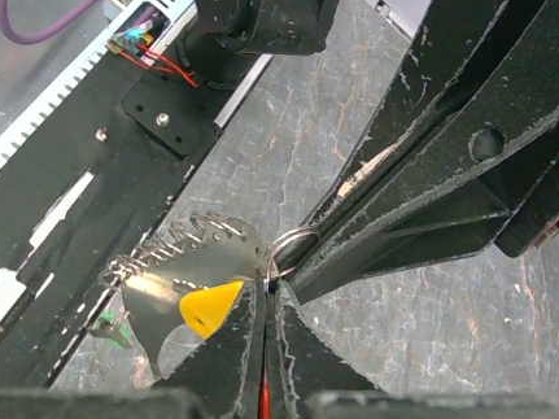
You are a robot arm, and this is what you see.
### The spot at <423, 147> vs the spot at <557, 305>, which is nearer the lens?
The nearer one is the spot at <423, 147>.

### How far do you reckon the spot at <148, 65> is from the spot at <323, 308>, in centimetres?
Looks like 25.9 cm.

### Depth check: which is nearer the camera, the spot at <310, 251> or the spot at <323, 308>?
Going with the spot at <310, 251>.

### What's the camera depth reading for the spot at <78, 144>, in centimetres?
Around 42.9 cm.

### Could you check if the spot at <148, 65> is closer to the camera than 100 cm? True or false?
True.

### If you stretched a string from the spot at <310, 251> straight to the spot at <423, 147>, how long would it be, in centimetres?
Looks like 4.5 cm.

### What distance is there between the spot at <361, 34> and the spot at <78, 144>, in centimetres?
Roughly 35.7 cm in a straight line.

### Tell me the distance from the viewpoint to the spot at <361, 34>. Measure in centimetres.
That's 64.1 cm.

